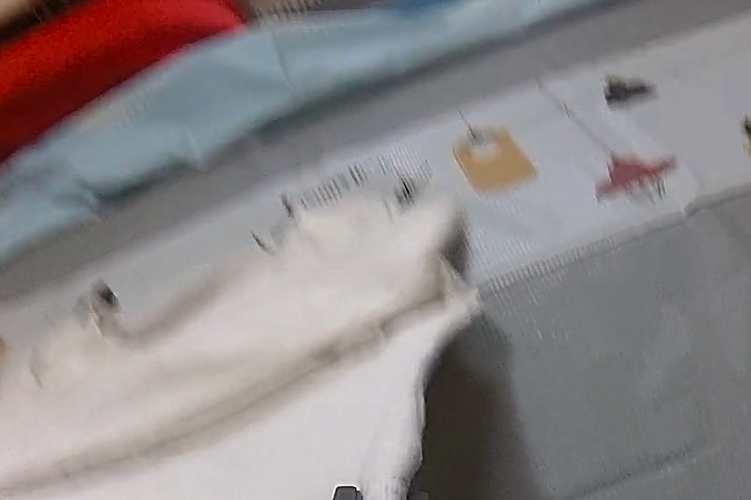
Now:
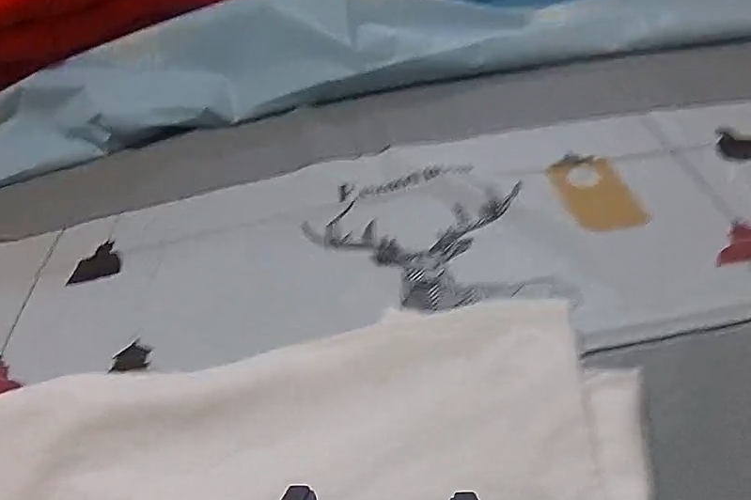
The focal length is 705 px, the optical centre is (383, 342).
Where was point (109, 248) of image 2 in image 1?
[103, 289]
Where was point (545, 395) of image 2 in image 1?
[433, 330]
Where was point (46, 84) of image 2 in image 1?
[34, 163]
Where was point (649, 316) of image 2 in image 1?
[532, 253]
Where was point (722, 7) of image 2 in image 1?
out of view
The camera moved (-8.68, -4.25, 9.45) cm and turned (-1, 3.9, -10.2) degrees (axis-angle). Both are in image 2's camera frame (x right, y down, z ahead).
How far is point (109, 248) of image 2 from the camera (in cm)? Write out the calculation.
Same point in image 1: (103, 289)
Lens distortion: too large to triangulate
Estimated depth ~ 64.3 cm
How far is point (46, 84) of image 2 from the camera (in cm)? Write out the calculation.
Same point in image 1: (34, 163)
Lens distortion: too large to triangulate
Estimated depth ~ 83.1 cm
